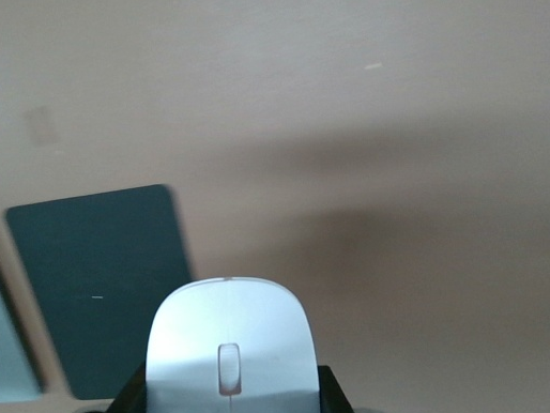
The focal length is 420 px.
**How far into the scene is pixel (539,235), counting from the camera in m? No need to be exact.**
0.32m

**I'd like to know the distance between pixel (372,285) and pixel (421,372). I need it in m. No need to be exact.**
0.10m

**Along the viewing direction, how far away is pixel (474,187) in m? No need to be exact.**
0.31m

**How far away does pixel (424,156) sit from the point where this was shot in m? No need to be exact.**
0.31m

